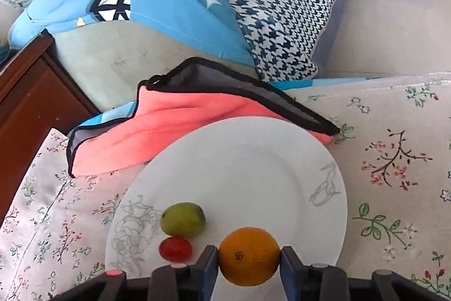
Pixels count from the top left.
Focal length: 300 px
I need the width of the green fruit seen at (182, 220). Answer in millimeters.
Around 34 millimeters, I'd say.

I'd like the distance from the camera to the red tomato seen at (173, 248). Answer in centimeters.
Maybe 20.9 centimeters.

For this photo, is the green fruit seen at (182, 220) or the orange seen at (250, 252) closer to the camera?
Looks like the orange.

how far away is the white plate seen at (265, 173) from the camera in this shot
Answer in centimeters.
Maybe 23.6 centimeters.

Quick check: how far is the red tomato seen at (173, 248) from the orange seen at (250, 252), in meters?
I get 0.094 meters.

